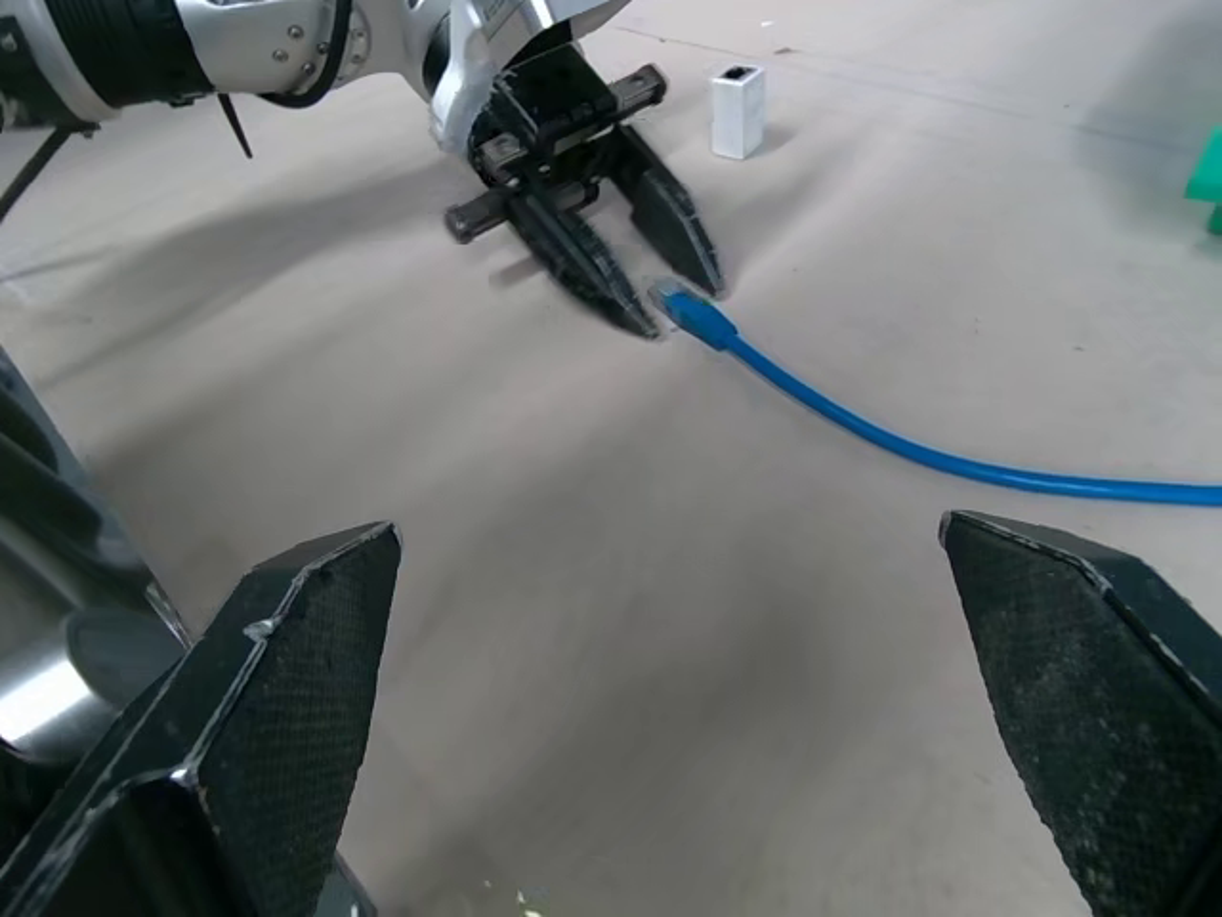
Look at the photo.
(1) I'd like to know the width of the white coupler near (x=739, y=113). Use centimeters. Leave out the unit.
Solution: 2.3
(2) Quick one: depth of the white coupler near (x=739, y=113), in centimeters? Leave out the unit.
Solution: 32.0
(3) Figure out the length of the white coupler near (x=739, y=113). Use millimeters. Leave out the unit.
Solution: 42
